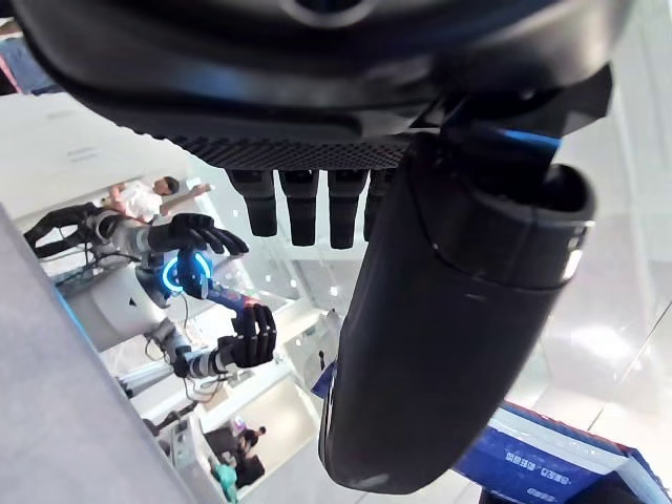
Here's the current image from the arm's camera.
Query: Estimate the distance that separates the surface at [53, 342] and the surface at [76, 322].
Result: Approx. 2.3 cm.
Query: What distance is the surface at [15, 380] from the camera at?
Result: Approx. 26.7 cm.
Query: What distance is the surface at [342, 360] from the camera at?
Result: Approx. 8.1 cm.
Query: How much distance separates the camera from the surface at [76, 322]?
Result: Approx. 28.7 cm.
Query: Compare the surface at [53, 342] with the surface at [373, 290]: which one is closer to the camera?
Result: The surface at [373, 290].
